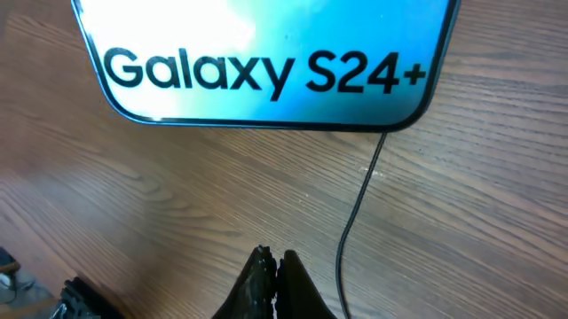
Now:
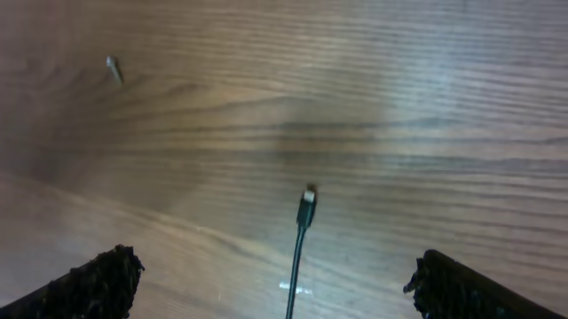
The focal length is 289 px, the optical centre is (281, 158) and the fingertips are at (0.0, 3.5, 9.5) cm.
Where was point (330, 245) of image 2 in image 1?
[409, 139]
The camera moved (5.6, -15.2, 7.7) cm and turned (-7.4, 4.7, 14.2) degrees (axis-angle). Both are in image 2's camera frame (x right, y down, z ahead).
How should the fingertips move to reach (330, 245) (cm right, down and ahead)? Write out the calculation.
Match in image 1: (409, 139)
Lens distortion: small
With the camera's turn undone = (409, 139) rotated by (7.4, -4.7, -14.2) degrees = (371, 75)
Disparity in y = 75 - 245 = -170 px
Pixels from centre = 75 - 158 = -83 px
Depth = (focal length * move down - pixels from centre * move ahead) / disparity = (289 * (-15.2) - (-83) * 7.7) / (-170) = (-4392.8 - (-639.1)) / (-170) = -3753.7 / (-170) = 22.1 cm
Right of the camera = (x - centre x) * depth / focal length = (330 - 281) * 22.1 / 289 = 3.7 cm
Down from the camera = (y - centre y) * depth / focal length = (245 - 158) * 22.1 / 289 = 6.7 cm
Offset = (right, down, depth) - fingertips = (3.7, 6.7, 22.1) - (0.0, 3.5, 9.5) = (3.7, 3.2, 12.6) cm
Would the fingertips close on that exact spot? no
